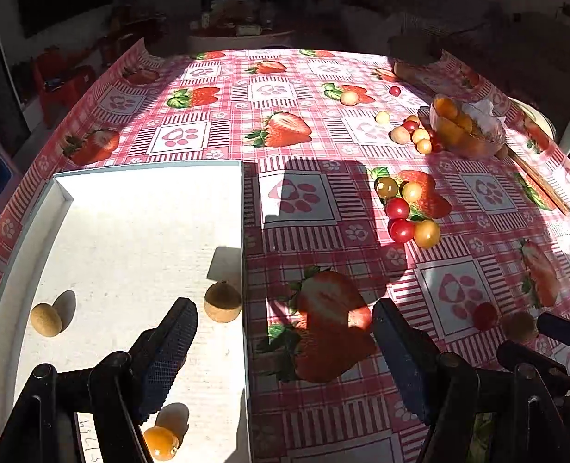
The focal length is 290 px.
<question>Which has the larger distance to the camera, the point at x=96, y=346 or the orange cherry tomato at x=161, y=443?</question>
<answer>Farther: the point at x=96, y=346</answer>
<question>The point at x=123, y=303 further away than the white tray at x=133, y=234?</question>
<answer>nope</answer>
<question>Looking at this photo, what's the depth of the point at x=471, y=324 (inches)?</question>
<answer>I'd say 7.3 inches.</answer>
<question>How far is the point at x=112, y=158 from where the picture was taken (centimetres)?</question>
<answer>Roughly 29.5 centimetres.</answer>
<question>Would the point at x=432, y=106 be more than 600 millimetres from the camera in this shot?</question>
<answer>nope</answer>
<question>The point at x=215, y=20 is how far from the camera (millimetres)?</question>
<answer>Maybe 1452 millimetres.</answer>
